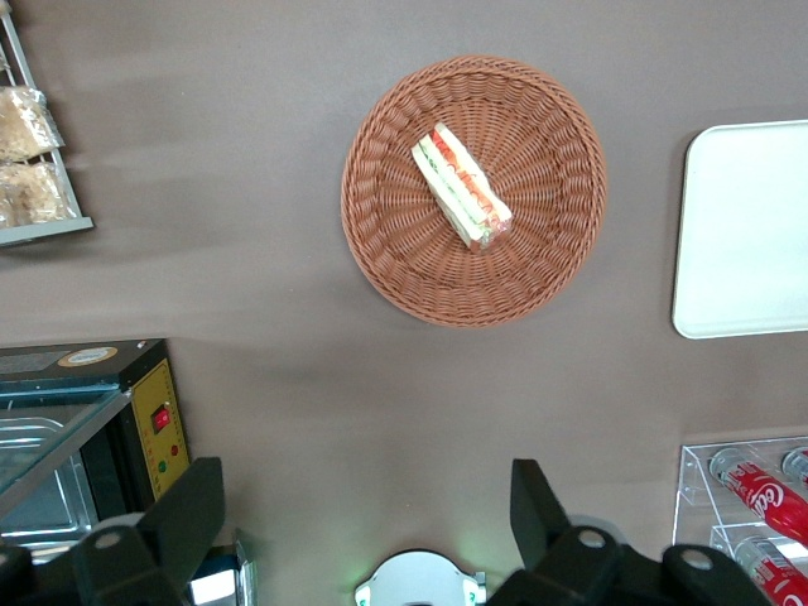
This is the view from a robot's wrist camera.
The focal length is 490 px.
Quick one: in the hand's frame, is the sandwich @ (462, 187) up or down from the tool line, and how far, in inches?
4.7 inches up
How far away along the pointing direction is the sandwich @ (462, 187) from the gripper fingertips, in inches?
14.0 inches
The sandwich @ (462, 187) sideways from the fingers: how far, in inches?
2.7 inches right
